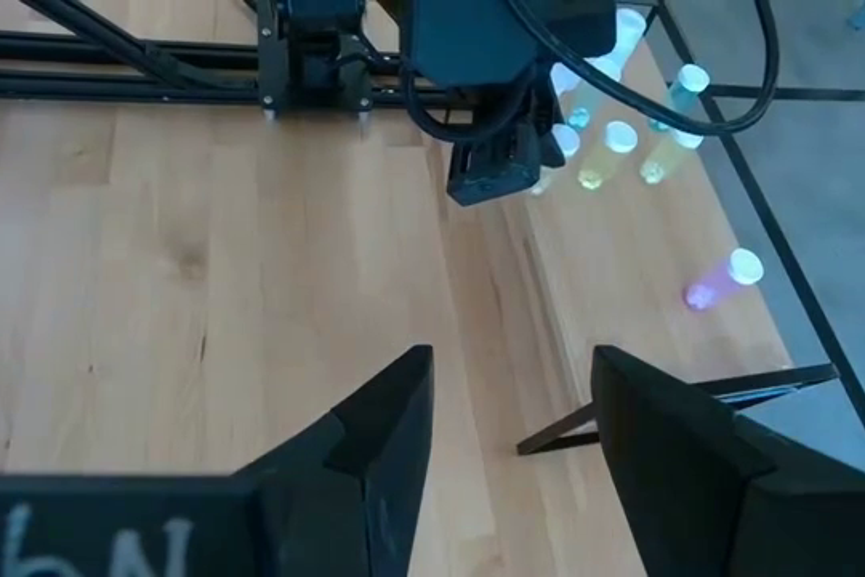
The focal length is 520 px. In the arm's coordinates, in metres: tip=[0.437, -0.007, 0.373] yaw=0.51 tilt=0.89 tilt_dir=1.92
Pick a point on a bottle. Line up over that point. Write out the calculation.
Bottle: at (606, 157)
Where the gripper would land: (377, 524)
Error right in the image ≈ 0.149 m
Error up in the image ≈ 0.259 m
Image right, in the arm's axes = (cos(yaw), sin(yaw)) = (cos(0.51), sin(0.51)) = (0.873, 0.488)
Image up, in the arm's axes = (-sin(yaw), cos(yaw)) = (-0.488, 0.873)
Move = error right · image right + error up · image up = 0.149 · (0.873, 0.488) + 0.259 · (-0.488, 0.873) = (0.004, 0.299) m
Target = tip + move = (0.437, -0.007) + (0.004, 0.299) = (0.441, 0.292) m
Length of the move = √(0.004² + 0.299²) = 0.299 m
Lined up to begin with (within 0.02 m)? 0.299 ≥ 0.02, so no
